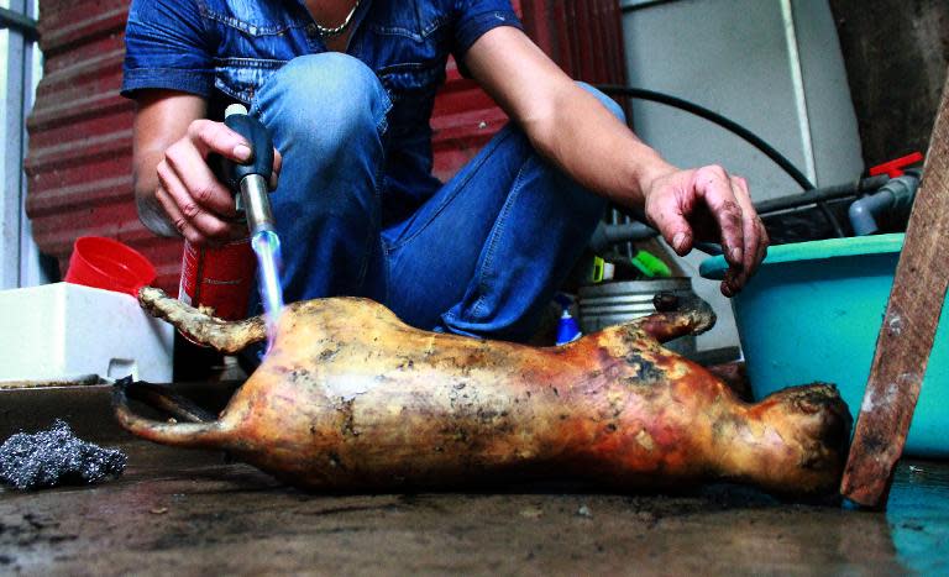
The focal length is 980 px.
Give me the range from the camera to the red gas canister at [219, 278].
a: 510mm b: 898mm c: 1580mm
b
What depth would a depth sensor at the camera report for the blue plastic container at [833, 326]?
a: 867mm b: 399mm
a
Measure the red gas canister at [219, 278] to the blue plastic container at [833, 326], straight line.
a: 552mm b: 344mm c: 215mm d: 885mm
a
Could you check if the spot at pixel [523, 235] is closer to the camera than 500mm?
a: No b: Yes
a
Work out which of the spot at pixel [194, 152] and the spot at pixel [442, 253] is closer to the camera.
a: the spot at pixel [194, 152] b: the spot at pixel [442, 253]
a
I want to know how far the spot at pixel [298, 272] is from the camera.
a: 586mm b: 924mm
b
